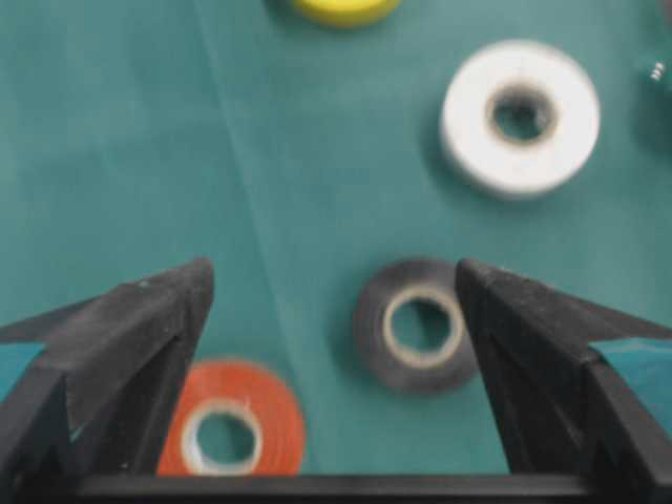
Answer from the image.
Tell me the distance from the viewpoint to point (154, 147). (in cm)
35.0 centimeters
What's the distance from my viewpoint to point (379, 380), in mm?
310 millimeters
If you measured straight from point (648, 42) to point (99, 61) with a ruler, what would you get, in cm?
29.6 centimeters
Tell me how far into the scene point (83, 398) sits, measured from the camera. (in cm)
9.5 centimeters
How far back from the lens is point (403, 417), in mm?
325 millimeters
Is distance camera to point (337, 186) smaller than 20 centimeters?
no
